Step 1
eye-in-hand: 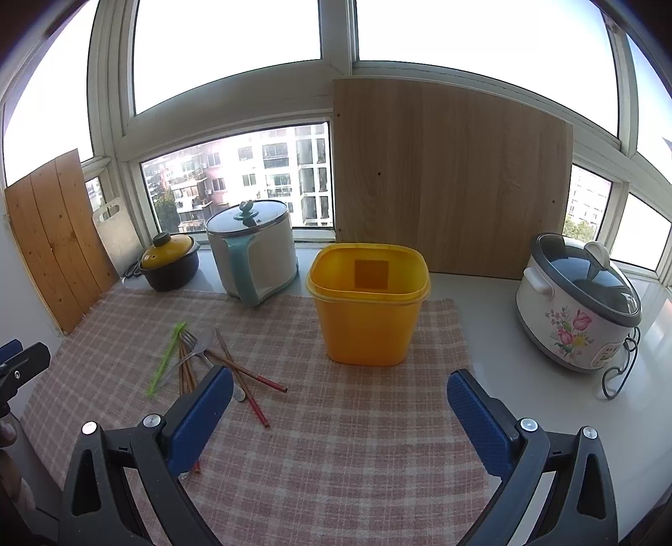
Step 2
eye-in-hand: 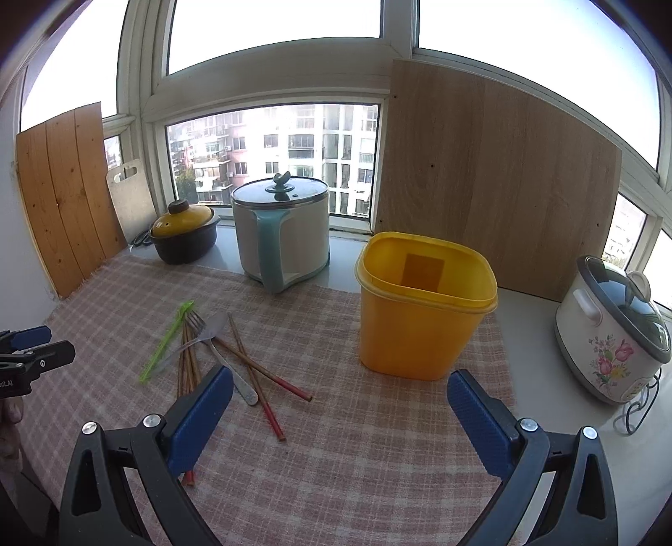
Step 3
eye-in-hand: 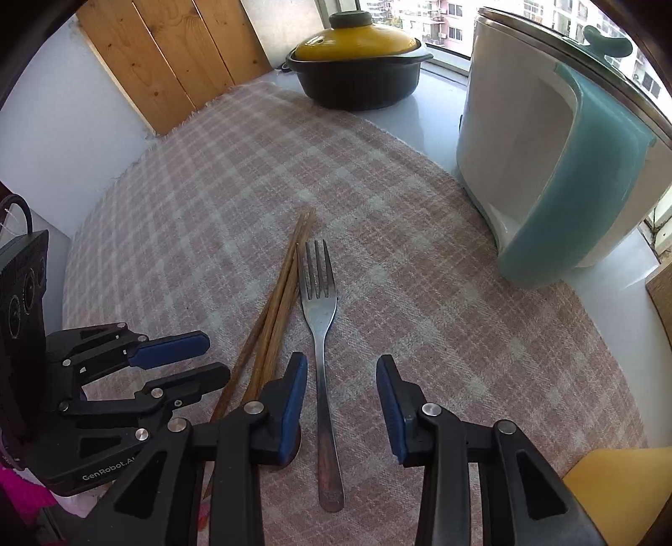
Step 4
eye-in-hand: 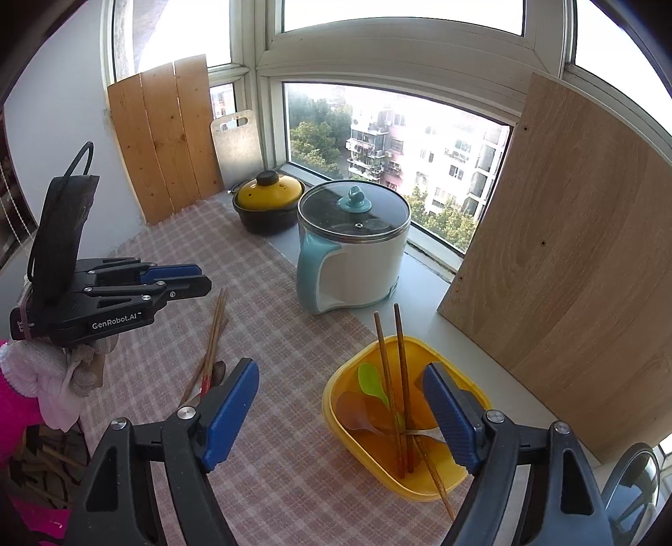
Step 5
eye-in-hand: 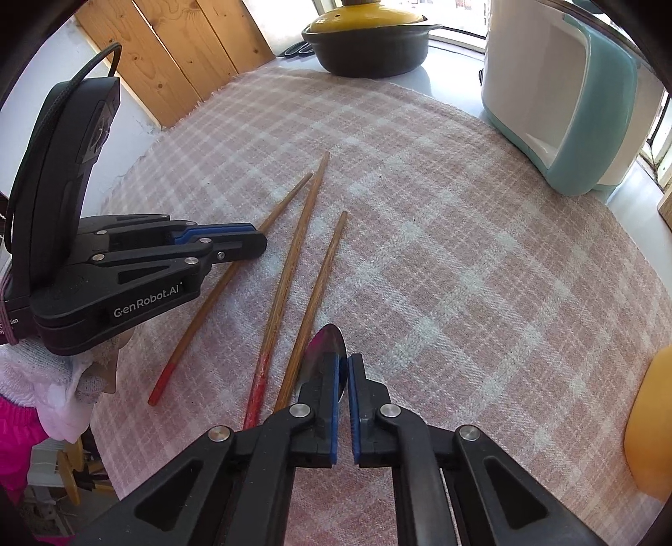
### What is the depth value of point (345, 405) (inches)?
5.0

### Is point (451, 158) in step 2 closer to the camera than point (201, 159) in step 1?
Yep.

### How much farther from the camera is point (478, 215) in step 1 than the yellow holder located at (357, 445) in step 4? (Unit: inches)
11.8

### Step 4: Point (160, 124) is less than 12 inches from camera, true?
Nope.

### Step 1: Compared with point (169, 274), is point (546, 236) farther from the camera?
Nope.

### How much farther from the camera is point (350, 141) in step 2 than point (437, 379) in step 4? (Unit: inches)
16.1

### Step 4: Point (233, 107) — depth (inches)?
23.7

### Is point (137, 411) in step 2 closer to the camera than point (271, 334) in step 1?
Yep.

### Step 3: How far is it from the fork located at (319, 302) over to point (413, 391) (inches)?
3.7

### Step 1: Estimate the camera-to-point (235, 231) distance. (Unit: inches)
15.6

